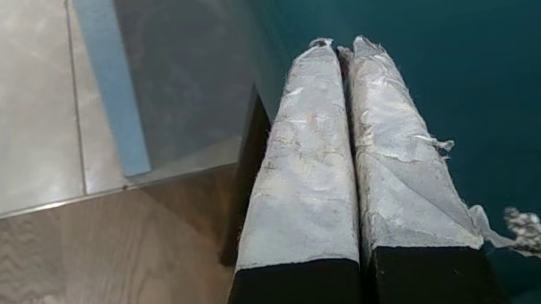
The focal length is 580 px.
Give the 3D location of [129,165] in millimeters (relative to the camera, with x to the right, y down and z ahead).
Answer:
(-216, 18, 903)

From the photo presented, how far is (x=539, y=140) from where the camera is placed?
0.234 metres

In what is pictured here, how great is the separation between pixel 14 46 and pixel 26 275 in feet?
1.488

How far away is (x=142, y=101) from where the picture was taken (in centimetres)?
101.5

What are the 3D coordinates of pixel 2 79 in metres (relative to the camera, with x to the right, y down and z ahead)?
(-0.472, -0.129, 1.023)

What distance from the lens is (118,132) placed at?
32.42 inches

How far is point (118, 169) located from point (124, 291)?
198mm

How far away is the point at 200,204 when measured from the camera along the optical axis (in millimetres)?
911

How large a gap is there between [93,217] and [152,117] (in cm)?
20.1

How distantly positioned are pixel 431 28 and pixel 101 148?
785 millimetres

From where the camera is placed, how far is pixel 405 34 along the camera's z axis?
25.3cm

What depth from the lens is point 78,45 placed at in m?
1.079

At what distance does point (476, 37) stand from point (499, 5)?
26mm

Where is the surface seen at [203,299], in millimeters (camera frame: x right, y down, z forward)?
(-93, 203, 836)

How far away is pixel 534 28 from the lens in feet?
0.854

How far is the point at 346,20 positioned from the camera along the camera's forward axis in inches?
10.04

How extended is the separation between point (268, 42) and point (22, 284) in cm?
70.2

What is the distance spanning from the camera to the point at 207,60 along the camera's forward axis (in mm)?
1077
